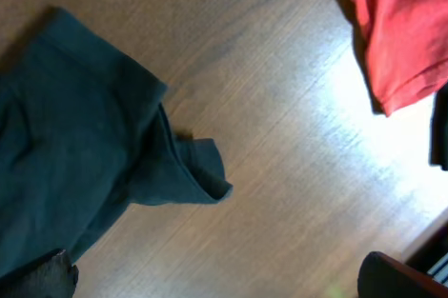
How far is the cloth located at (48, 148) laterally from where the fingertips are?
A) 0.11 metres to the left
B) 0.11 metres to the right
=> A) 0.11 metres to the left
How much distance separates the camera from the cloth located at (48, 148)?
A) 0.20 metres
B) 0.03 metres
C) 0.05 metres
D) 0.10 metres
=> A) 0.20 metres
